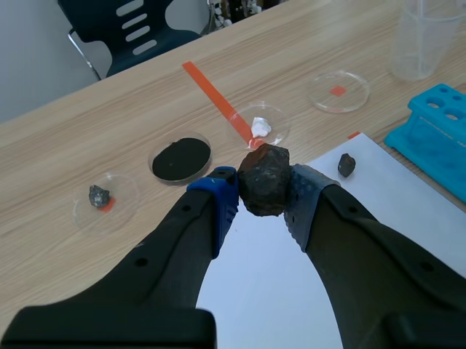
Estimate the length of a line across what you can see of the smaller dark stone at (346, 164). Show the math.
Physical span ≈ 2.2 cm
Edges: (340, 172), (352, 158)
Span in pixels = sqrt((352 - 340)^2 + (172 - 158)^2) = 18 px
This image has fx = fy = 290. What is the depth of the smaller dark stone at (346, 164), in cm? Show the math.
Depth = focal length * physical span / span in pixels = 290 * 2.2 / 18 = 35.4 cm
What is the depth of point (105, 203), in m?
0.365
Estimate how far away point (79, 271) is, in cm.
32.4
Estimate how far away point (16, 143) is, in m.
0.469
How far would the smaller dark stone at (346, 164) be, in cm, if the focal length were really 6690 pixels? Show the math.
Depth = focal length * physical span / span in pixels = 6690 * 2.2 / 18 = 817.7 cm
